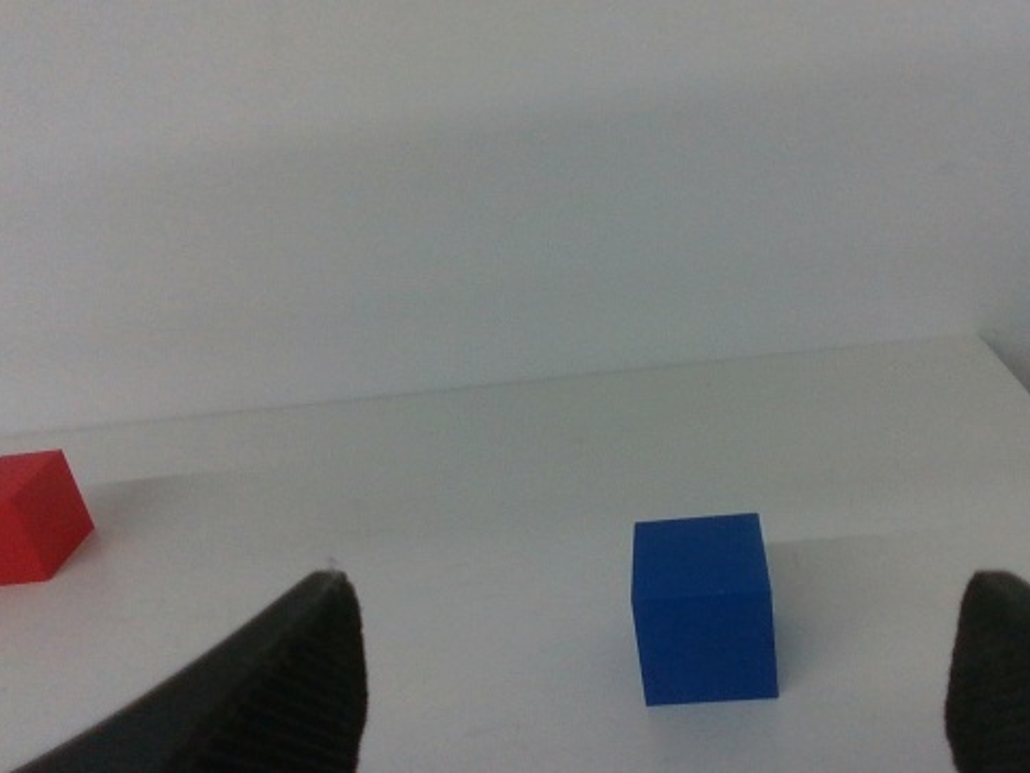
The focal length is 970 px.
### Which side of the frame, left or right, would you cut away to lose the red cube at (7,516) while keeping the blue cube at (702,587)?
left

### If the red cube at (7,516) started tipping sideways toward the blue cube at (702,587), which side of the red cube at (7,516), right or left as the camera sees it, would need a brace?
right

